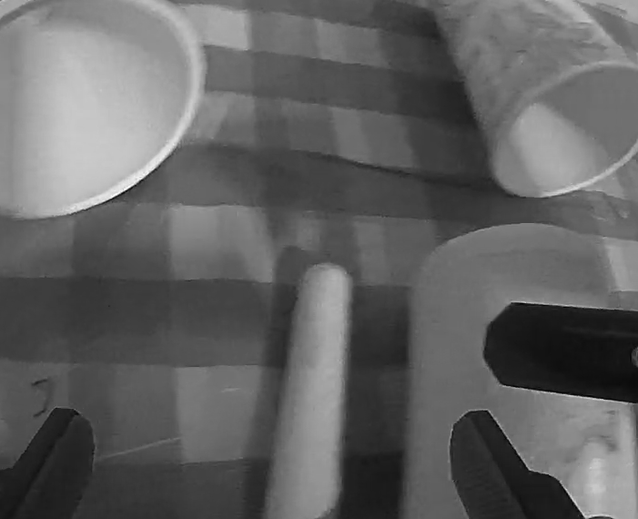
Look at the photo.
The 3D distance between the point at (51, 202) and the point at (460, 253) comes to 136mm.
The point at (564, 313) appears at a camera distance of 110mm.
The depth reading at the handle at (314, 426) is 163mm.
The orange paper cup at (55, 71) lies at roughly 192mm from the camera.
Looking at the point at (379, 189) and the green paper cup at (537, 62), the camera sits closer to the green paper cup at (537, 62).
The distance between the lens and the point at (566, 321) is 108mm.
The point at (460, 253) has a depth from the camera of 163mm.
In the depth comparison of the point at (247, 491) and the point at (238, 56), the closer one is the point at (247, 491).
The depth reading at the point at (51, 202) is 177mm.
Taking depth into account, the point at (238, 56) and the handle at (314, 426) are 164mm apart.
